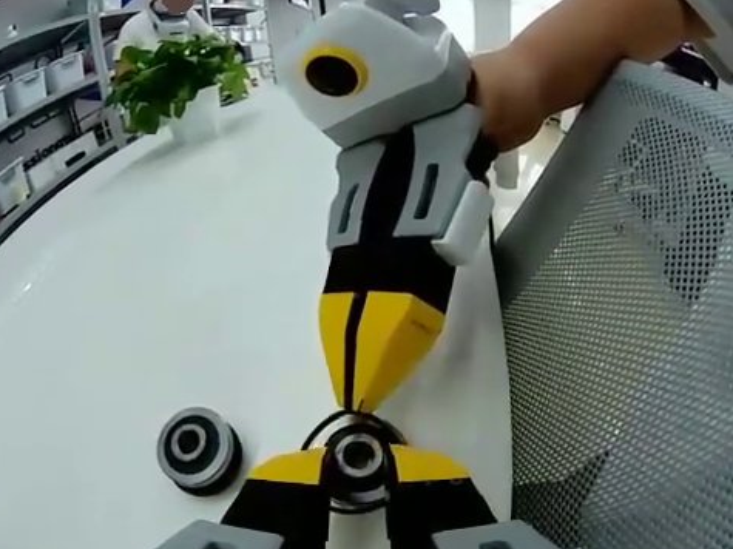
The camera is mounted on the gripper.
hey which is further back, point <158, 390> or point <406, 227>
Point <158, 390>
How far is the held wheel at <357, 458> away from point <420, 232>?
About 93 millimetres
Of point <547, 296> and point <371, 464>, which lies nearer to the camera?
Point <371, 464>
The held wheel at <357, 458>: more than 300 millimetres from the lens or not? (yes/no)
No
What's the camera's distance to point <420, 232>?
About 116 millimetres
